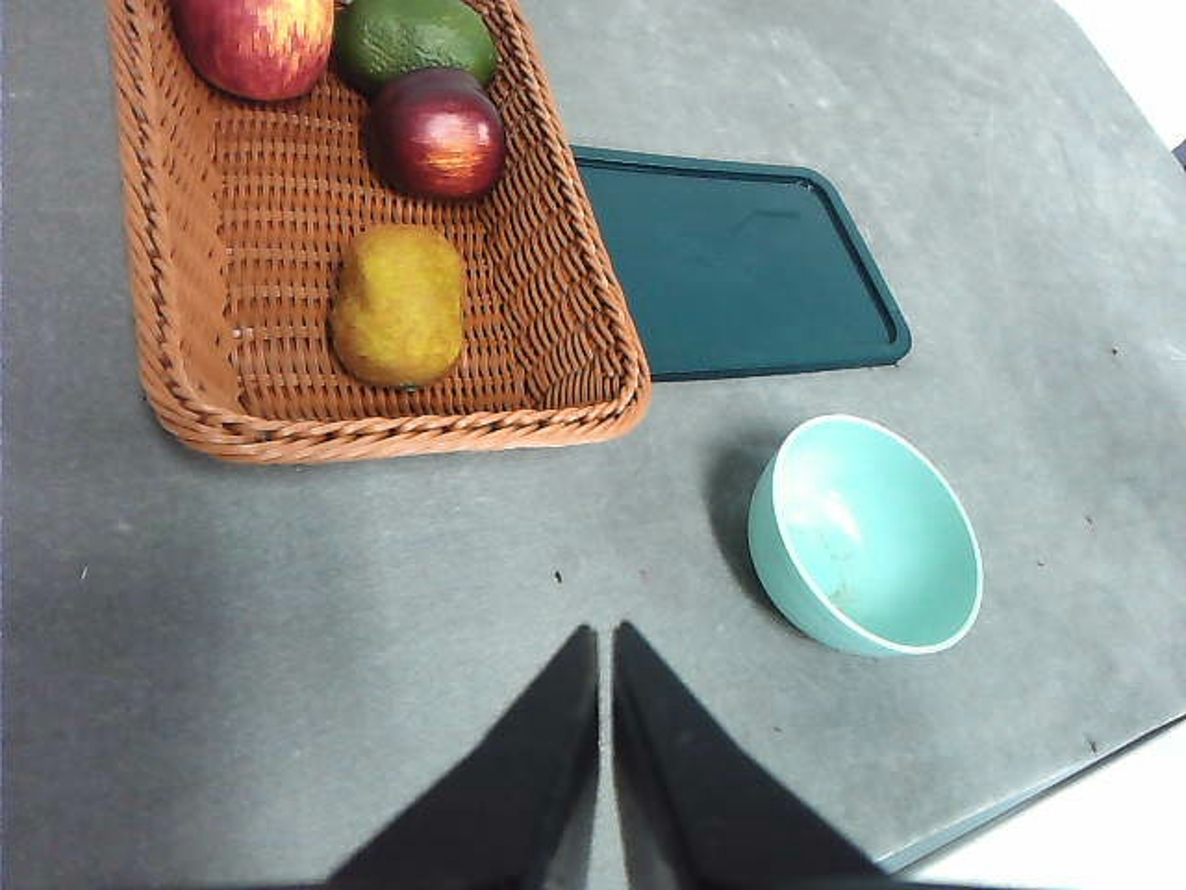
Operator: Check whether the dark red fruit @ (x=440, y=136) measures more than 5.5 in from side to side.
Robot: Nope
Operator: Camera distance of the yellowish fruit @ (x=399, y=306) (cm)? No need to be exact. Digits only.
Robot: 34
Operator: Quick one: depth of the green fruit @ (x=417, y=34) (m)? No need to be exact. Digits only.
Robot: 0.41
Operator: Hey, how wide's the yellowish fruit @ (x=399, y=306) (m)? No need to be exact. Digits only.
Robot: 0.05
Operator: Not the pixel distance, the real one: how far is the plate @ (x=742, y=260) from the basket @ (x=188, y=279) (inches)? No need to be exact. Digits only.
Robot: 13
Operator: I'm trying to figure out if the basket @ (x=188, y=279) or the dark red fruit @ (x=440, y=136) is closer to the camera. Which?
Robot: basket
